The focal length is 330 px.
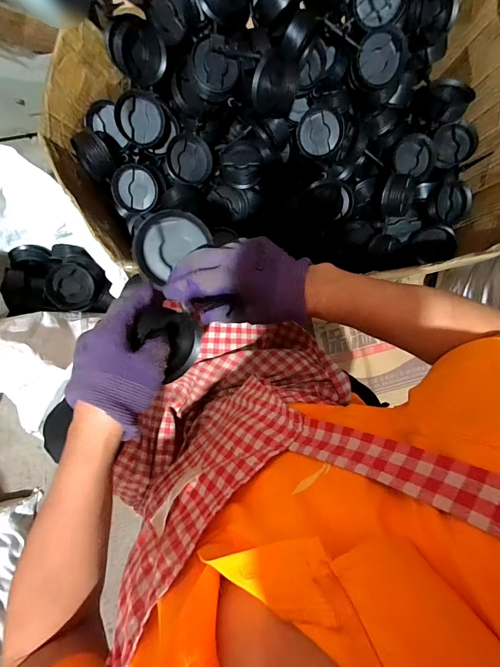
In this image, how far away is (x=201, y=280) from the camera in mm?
297

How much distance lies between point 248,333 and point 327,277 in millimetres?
171

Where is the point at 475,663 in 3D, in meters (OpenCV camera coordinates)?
(0.081, 0.119, 0.117)

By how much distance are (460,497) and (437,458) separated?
2.5 centimetres

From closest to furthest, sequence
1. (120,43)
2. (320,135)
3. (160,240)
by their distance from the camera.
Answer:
(160,240)
(120,43)
(320,135)

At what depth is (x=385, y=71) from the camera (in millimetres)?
516

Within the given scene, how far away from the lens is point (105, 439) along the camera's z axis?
266mm

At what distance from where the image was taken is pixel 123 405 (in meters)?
0.264

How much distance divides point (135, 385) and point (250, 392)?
130 millimetres

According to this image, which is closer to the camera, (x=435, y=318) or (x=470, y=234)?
(x=435, y=318)

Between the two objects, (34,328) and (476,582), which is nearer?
(476,582)

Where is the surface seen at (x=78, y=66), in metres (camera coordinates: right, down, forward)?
(-0.258, -0.402, 0.493)

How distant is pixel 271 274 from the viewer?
292mm

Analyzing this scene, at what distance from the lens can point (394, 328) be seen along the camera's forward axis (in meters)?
0.309

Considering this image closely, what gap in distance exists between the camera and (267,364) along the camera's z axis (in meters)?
0.428

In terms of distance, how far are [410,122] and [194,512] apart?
0.725 metres

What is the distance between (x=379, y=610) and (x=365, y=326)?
0.743 ft

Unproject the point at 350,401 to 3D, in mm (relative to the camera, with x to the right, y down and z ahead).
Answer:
(133, 90, 434)

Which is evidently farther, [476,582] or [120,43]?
[120,43]

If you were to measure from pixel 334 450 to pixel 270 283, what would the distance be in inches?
5.80

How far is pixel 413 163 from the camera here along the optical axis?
0.591m

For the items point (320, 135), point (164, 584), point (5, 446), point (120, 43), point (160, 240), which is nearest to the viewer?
point (164, 584)

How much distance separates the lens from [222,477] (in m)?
0.271
